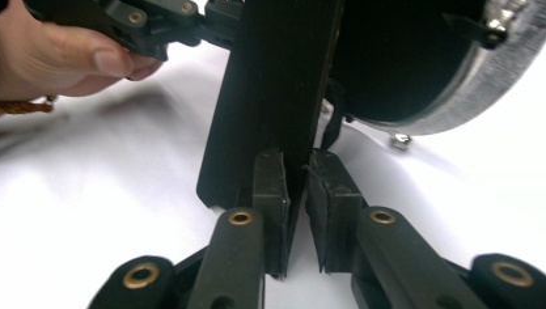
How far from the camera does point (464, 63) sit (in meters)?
0.091

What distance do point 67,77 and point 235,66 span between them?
0.130m

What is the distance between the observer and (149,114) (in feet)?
0.756

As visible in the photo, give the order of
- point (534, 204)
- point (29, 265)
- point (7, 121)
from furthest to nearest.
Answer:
1. point (7, 121)
2. point (29, 265)
3. point (534, 204)

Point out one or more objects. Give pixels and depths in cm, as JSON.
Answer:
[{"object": "flat black plate", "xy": [275, 96], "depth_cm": 10.1}]

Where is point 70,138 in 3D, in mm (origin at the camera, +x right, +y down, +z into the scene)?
(-164, -13, 227)

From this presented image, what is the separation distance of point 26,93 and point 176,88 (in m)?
0.103

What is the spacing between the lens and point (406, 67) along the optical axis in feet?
0.365

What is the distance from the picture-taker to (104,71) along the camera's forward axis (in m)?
0.156

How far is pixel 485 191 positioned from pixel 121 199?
0.207 metres

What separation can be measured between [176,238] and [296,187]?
0.296 ft

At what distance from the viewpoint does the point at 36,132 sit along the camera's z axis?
23.8 centimetres

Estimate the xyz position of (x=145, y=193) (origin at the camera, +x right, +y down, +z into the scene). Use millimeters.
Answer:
(-80, 24, 178)

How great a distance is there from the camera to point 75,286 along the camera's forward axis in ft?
0.476

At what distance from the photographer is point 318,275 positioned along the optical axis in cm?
13.1

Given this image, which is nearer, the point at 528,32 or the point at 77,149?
the point at 528,32

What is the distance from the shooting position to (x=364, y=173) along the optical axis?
0.163m

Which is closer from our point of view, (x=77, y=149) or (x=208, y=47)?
(x=77, y=149)
